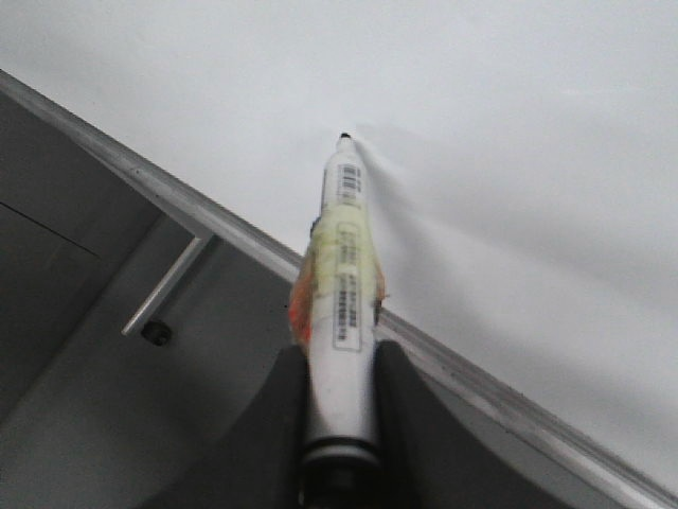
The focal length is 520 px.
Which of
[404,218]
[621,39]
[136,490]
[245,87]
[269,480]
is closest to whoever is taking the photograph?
[269,480]

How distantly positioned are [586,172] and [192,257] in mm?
1151

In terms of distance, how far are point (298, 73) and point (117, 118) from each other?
0.16 m

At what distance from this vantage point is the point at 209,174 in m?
0.28

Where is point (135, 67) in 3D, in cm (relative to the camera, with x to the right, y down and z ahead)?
(-11.0, -9.3, 27.6)

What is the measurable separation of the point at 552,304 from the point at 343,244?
0.09 m

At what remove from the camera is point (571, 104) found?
140 millimetres

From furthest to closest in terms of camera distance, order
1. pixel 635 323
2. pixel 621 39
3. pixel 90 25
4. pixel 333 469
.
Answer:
pixel 90 25 > pixel 635 323 > pixel 621 39 > pixel 333 469

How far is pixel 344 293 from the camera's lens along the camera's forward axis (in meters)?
0.12

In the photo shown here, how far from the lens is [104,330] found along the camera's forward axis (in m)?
1.28

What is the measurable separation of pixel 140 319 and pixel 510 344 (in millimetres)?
1125

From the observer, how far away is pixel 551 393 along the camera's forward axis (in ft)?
0.67

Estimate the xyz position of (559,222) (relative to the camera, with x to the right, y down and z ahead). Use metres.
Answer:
(0.066, -0.006, 0.159)

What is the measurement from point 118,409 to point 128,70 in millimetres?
1105

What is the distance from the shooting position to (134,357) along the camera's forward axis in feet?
4.06

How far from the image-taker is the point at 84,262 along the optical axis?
4.011ft

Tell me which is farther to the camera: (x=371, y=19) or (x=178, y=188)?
(x=178, y=188)

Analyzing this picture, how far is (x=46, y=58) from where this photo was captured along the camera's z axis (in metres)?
0.34

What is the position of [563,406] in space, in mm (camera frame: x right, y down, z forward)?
(86, 63, 203)

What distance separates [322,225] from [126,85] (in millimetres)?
203

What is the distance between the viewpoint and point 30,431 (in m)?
1.23

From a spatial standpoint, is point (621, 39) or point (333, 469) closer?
point (333, 469)

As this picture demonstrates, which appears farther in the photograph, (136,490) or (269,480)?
(136,490)
